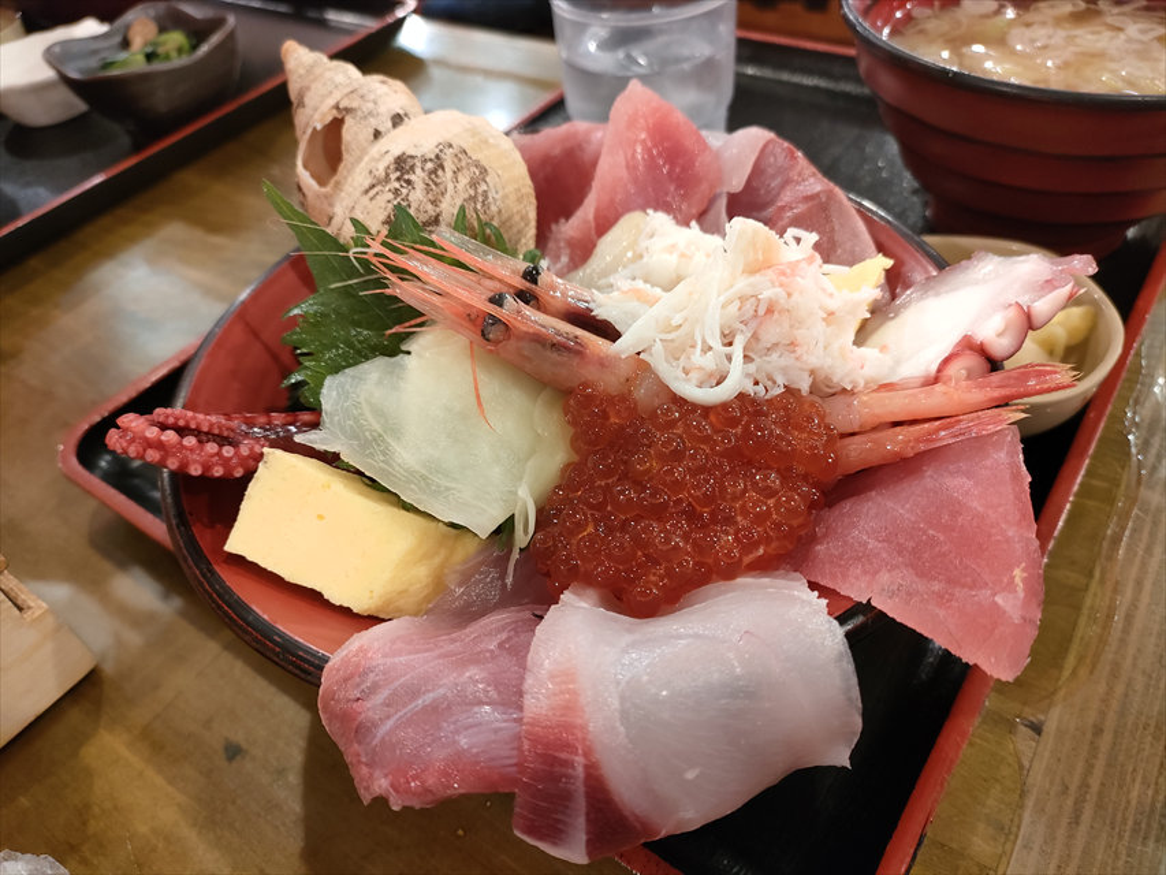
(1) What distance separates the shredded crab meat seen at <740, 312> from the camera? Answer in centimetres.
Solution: 18.6
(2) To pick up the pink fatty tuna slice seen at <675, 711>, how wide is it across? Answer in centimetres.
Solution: 4.2
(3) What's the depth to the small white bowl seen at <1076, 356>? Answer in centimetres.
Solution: 24.2
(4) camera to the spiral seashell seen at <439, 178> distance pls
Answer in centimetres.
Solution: 23.0
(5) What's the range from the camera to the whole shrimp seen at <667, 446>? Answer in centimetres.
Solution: 17.6
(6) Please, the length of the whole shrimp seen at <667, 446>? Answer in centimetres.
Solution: 12.8
